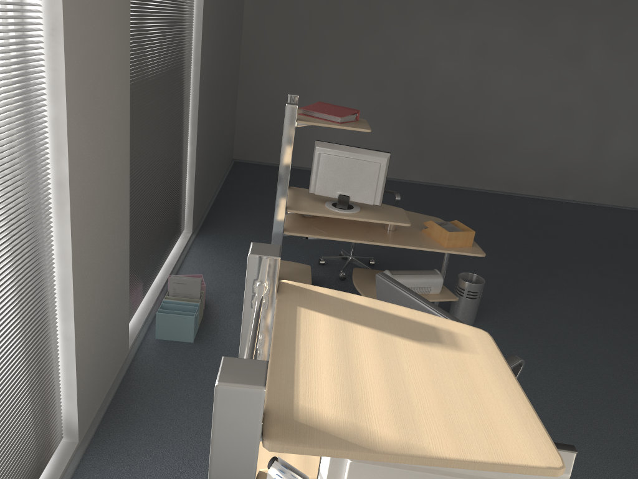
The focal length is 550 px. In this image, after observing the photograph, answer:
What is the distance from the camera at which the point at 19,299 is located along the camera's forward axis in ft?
6.58

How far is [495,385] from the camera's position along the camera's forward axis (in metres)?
1.03

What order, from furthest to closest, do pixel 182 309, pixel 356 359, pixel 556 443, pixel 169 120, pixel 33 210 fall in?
1. pixel 169 120
2. pixel 182 309
3. pixel 33 210
4. pixel 556 443
5. pixel 356 359

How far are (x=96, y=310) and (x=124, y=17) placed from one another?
141 centimetres

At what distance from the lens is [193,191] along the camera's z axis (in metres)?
5.09

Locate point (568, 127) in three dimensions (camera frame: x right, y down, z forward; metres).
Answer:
(3.64, -1.63, 8.06)

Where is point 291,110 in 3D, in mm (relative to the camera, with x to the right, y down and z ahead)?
(-166, -794, 3392)

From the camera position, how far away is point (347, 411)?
0.91 m

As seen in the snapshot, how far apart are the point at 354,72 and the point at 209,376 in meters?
5.53

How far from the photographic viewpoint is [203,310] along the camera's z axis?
3.97 metres

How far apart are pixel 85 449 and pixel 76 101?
1643mm

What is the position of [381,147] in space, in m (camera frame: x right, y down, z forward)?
(0.92, -1.35, 8.11)

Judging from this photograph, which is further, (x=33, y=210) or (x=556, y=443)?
(x=33, y=210)

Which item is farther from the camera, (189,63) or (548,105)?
(548,105)

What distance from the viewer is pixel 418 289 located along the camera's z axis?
4063mm

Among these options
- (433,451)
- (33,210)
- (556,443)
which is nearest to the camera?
(433,451)

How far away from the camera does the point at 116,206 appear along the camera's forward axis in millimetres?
2818

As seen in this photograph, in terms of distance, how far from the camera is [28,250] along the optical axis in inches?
79.9

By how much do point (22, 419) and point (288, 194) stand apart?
2.27 m

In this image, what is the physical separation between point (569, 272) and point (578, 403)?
2447 millimetres

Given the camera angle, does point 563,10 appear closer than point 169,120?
No

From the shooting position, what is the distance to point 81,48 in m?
2.15

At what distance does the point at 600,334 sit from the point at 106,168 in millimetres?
3958
